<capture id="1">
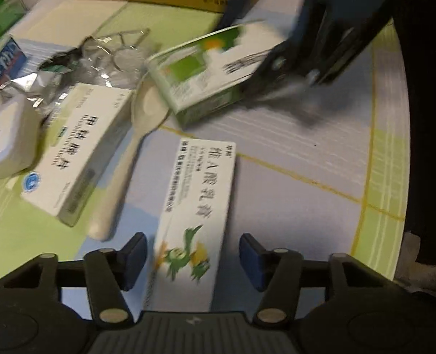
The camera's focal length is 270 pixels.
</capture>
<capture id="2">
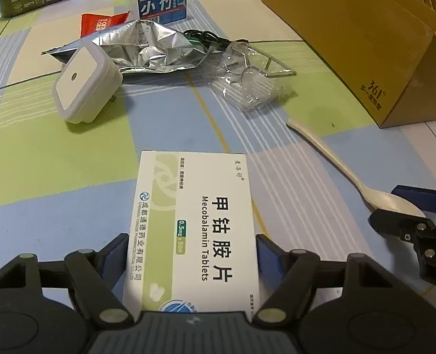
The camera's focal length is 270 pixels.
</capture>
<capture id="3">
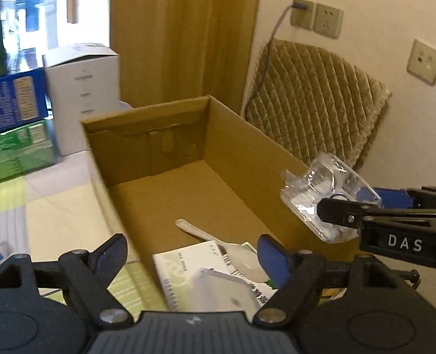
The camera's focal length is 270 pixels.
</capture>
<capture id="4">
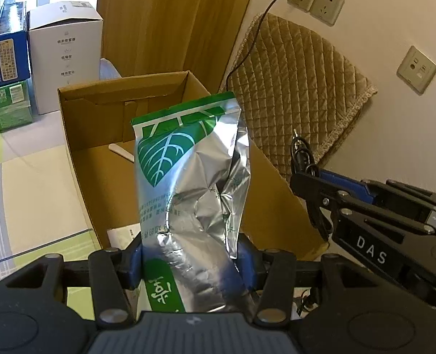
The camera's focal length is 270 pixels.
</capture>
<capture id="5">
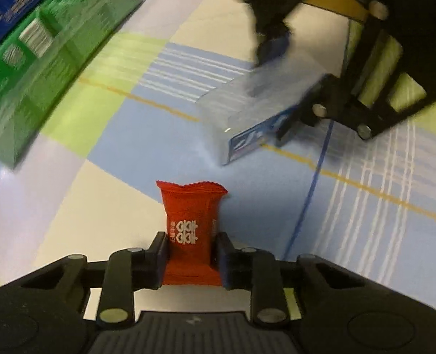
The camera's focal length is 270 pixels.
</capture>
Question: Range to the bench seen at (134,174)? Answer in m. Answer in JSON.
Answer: {"estimate_m": 0.195}

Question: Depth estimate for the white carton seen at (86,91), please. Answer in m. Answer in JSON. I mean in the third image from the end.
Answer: {"estimate_m": 0.390}

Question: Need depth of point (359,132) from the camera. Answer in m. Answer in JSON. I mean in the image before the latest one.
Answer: {"estimate_m": 0.631}

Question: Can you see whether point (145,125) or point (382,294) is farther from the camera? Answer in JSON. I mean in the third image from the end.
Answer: {"estimate": "point (145,125)"}

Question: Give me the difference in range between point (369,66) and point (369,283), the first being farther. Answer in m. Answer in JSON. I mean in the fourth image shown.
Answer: {"estimate_m": 0.469}

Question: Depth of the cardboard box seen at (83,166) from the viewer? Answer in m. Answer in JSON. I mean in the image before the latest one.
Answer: {"estimate_m": 0.379}

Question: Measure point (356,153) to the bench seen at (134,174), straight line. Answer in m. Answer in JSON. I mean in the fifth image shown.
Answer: {"estimate_m": 0.166}

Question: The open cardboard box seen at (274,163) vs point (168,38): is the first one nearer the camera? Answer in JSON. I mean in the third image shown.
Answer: {"estimate": true}

